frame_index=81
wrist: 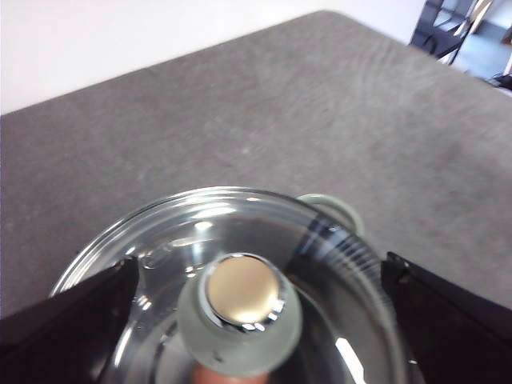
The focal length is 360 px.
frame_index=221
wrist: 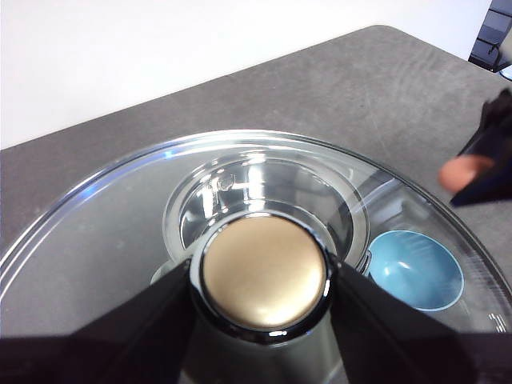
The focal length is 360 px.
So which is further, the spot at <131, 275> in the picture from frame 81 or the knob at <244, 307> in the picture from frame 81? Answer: The knob at <244, 307> in the picture from frame 81.
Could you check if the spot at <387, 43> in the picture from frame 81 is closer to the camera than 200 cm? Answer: Yes.
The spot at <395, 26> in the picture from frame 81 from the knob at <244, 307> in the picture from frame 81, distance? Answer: 138.7 cm.
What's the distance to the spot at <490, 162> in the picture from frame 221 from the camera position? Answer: 24.6 cm.
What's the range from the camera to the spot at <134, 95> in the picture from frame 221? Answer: 80.2 cm.
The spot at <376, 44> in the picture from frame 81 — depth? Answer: 82.2 cm.
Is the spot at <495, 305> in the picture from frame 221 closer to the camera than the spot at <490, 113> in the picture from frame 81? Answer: Yes.
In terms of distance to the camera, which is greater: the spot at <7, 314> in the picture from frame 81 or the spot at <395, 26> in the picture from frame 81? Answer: The spot at <395, 26> in the picture from frame 81.
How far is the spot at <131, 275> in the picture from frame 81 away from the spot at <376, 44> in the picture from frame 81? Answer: 84.4 cm.
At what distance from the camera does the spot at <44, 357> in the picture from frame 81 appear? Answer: 8.2 cm.
